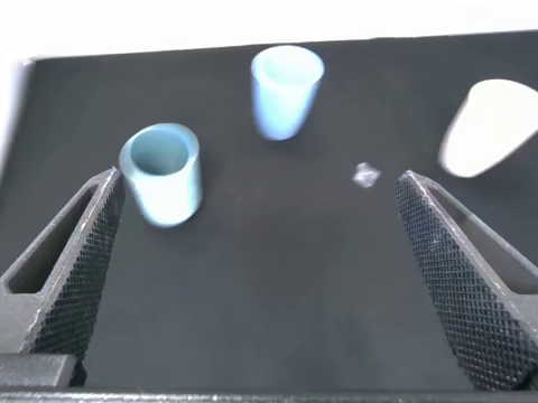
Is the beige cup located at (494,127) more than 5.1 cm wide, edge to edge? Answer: yes
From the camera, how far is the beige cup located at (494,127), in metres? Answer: 0.393 m
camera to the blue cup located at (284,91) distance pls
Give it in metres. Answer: 0.412 m
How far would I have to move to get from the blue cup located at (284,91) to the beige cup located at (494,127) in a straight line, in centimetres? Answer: 23.4 cm
